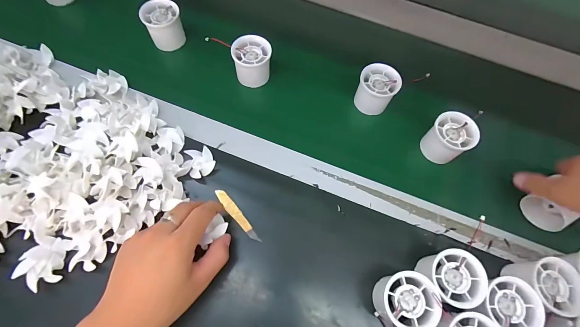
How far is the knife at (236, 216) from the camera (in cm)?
36.3
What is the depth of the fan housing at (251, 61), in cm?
43.5
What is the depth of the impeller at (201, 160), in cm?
38.1
